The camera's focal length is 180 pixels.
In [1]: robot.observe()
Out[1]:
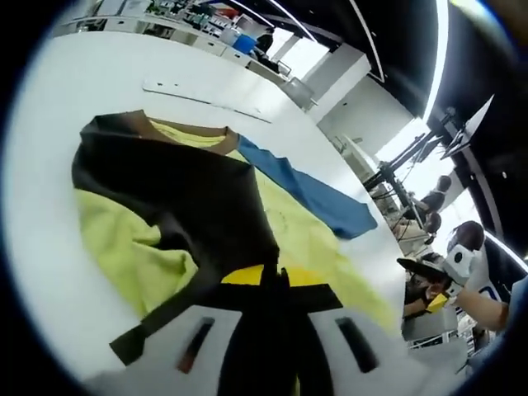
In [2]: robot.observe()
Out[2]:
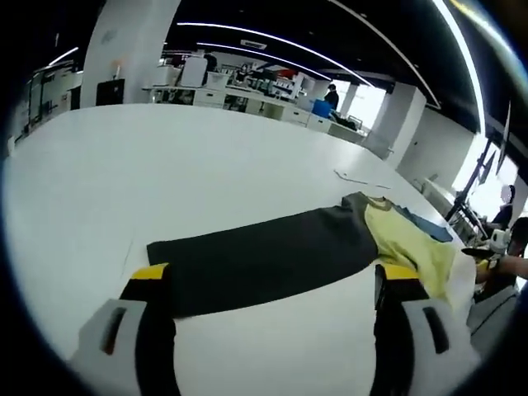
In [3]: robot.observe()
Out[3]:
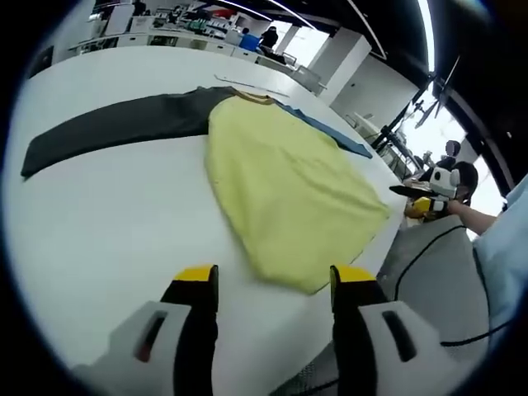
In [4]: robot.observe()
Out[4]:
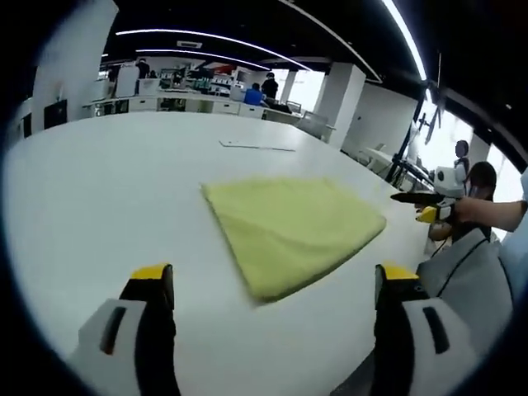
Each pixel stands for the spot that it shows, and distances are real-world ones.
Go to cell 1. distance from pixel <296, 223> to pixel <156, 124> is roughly eight inches
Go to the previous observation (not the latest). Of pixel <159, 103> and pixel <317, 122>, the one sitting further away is pixel <317, 122>.
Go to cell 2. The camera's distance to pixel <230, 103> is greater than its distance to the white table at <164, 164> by one hundred thirty-six inches.
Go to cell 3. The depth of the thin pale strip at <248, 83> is nineteen inches.
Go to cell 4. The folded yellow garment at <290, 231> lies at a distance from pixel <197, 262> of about six inches.
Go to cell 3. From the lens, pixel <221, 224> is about six inches away.
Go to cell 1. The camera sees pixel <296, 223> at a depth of eight inches.
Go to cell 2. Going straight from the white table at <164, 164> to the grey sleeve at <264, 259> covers ten inches.
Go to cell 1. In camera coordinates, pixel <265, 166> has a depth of nine inches.
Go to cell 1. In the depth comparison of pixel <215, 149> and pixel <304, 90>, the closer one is pixel <215, 149>.
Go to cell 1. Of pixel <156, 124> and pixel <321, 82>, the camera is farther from pixel <321, 82>.
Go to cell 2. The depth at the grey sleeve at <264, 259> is eight inches.
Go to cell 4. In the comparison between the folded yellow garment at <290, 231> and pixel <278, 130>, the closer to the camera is the folded yellow garment at <290, 231>.
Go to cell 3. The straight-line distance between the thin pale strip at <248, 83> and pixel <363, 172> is seventeen inches.
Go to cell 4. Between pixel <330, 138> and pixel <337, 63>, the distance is eighty-three inches.
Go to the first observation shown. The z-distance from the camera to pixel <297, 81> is ninety-one inches.
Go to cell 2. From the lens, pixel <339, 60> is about one hundred forty-seven inches away.
